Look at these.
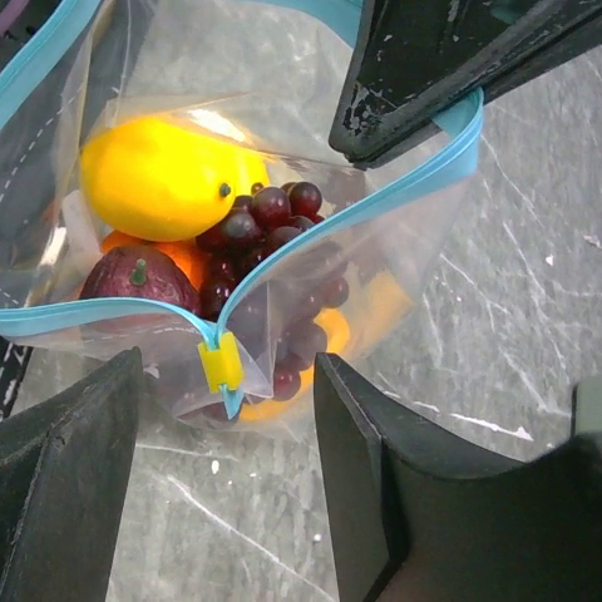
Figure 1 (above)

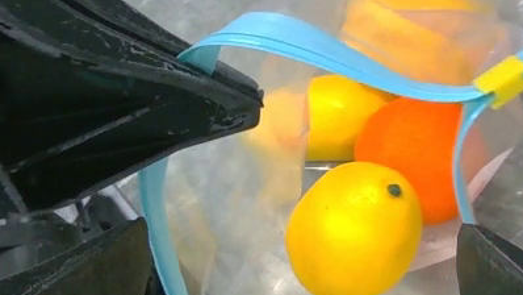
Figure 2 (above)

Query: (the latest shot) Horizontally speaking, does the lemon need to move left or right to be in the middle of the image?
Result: Left
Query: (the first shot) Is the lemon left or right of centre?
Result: Left
